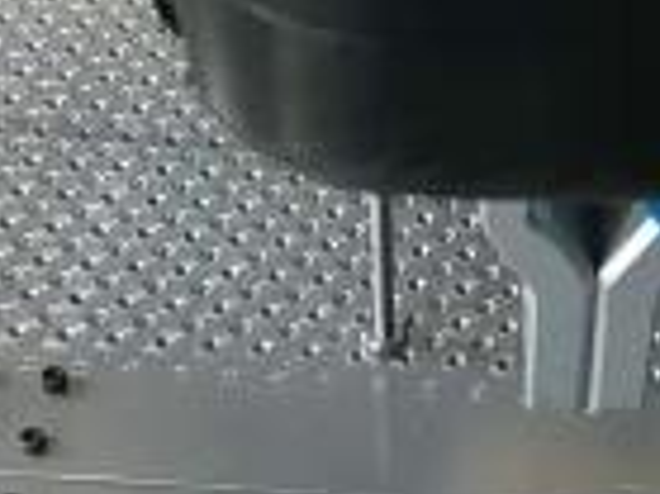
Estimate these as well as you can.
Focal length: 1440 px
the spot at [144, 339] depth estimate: 59.9 centimetres.
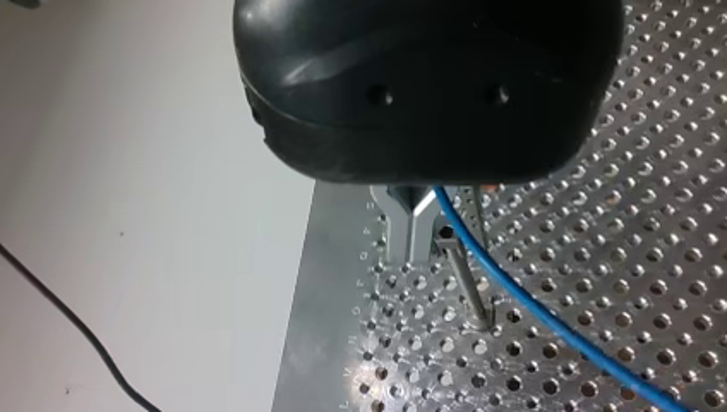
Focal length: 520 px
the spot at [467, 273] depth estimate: 26.3 centimetres.
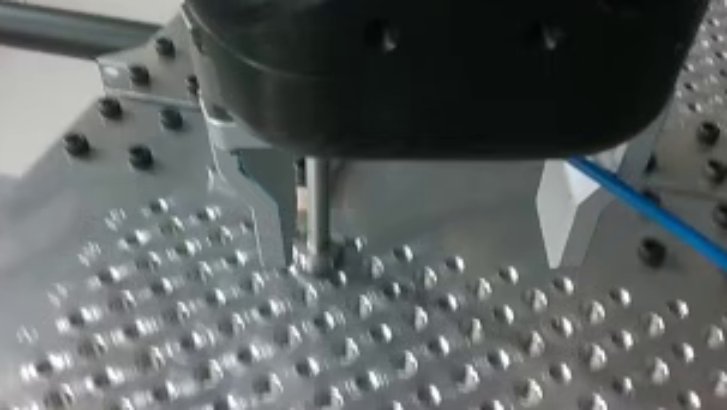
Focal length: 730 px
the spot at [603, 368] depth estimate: 24.1 centimetres.
